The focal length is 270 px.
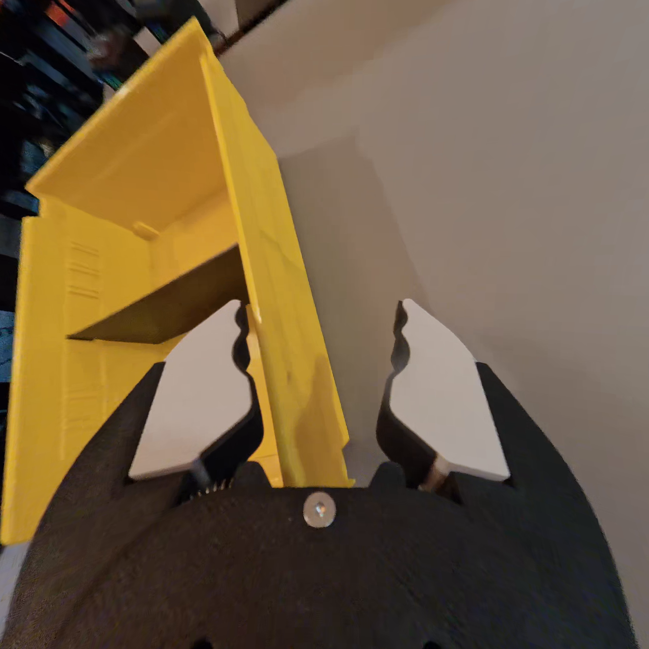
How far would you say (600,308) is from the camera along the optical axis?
0.491 feet

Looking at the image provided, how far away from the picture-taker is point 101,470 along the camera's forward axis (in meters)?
0.06

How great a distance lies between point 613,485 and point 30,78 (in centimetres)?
250.6

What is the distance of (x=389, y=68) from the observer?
0.23 m

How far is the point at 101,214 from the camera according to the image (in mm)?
272

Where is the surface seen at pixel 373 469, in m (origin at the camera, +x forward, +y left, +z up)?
(0.184, -0.033, -0.098)

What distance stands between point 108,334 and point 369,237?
0.23 m

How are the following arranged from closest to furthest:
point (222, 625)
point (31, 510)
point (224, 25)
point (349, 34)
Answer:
point (222, 625)
point (31, 510)
point (349, 34)
point (224, 25)

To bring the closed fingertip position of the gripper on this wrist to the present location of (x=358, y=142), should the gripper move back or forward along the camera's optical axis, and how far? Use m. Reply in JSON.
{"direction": "forward", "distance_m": 0.088}

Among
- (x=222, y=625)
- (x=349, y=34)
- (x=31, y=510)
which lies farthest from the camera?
(x=349, y=34)

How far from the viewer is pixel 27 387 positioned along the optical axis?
0.608 ft

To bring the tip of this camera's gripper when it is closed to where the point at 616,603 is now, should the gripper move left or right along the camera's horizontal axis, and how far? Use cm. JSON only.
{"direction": "right", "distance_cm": 4.7}

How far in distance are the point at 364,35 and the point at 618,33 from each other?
0.607 ft

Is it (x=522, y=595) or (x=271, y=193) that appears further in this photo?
(x=271, y=193)

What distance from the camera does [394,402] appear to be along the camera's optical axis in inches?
2.94

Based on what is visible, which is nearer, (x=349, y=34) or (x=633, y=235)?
(x=633, y=235)

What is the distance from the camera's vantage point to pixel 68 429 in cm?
19.4

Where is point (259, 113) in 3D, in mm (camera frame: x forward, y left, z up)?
(288, 68, 223)

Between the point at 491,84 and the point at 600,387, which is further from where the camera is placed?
the point at 491,84

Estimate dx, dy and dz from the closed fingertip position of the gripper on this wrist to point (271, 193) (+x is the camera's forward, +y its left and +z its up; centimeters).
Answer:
(5.0, 3.6, 8.4)

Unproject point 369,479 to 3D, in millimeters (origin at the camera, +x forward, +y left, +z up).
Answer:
(184, -30, -105)

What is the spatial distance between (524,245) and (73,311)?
1.114 feet

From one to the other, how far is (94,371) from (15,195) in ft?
10.92

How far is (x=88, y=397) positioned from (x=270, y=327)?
189 mm

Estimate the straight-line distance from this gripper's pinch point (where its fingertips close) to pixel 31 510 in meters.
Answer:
0.22

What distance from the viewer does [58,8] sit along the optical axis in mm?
1658

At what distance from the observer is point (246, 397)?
0.252 feet
